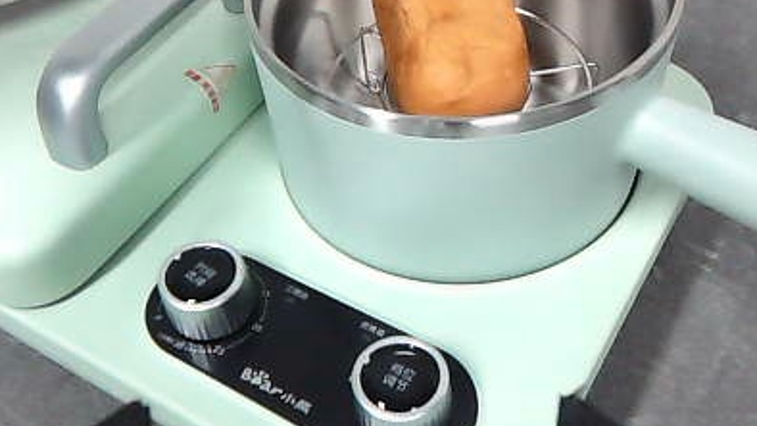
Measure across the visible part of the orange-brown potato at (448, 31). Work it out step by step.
Physical span ≈ 5.2 cm
Edges: (383, 46), (520, 16)
Apparent span = √((520 − 383)² + (46 − 16)²) = 140 px
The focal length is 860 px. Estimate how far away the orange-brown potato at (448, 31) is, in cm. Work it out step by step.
Distance from the camera = focal length × physical span ÷ apparent span = 860 × 5.2 ÷ 140 = 31.9 cm
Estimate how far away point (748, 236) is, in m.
0.406
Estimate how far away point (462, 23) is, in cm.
30.7
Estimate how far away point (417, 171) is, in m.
0.287
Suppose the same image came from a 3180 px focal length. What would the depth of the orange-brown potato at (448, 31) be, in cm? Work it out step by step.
Distance from the camera = focal length × physical span ÷ apparent span = 3180 × 5.2 ÷ 140 = 118.1 cm
